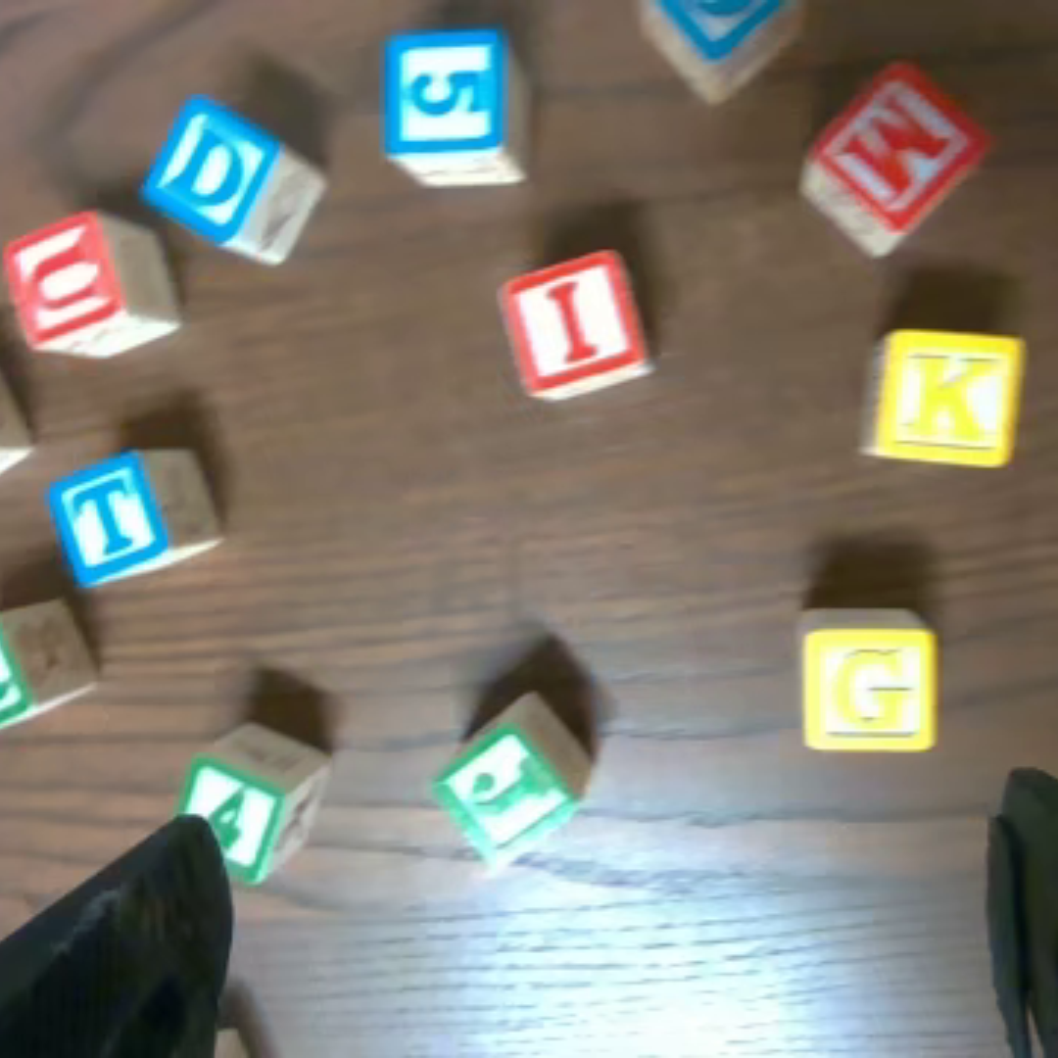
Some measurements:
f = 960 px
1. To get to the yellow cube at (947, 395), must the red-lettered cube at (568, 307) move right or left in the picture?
right
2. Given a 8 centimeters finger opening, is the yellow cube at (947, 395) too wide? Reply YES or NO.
NO
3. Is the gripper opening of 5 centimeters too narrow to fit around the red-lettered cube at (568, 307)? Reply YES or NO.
NO
